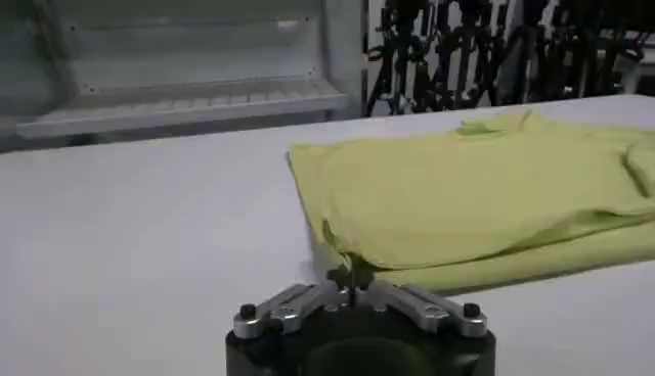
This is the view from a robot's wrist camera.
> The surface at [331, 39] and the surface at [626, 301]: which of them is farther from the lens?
surface at [331, 39]
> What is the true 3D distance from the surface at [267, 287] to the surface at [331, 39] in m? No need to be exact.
1.10
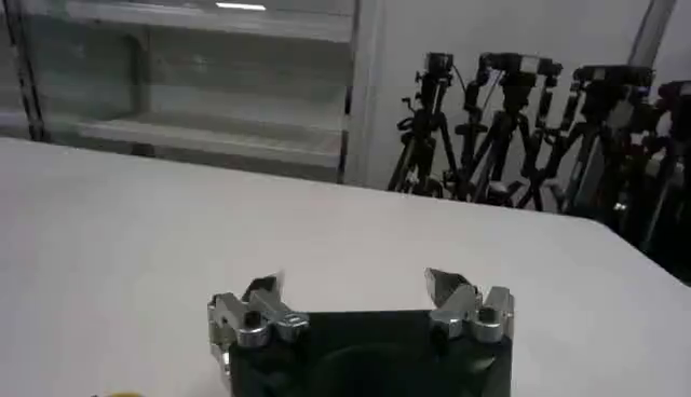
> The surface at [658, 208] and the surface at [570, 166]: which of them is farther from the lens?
surface at [570, 166]
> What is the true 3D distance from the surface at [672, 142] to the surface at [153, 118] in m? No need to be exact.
1.80
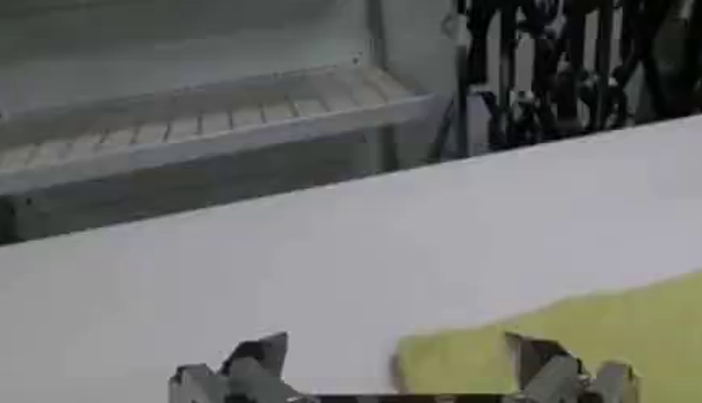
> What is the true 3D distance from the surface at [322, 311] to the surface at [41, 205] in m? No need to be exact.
1.11
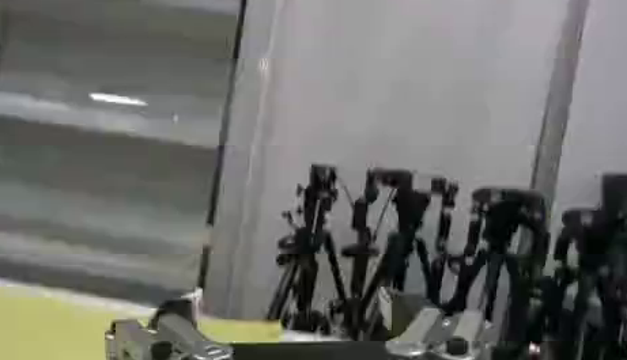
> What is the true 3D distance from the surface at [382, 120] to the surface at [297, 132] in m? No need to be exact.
0.32
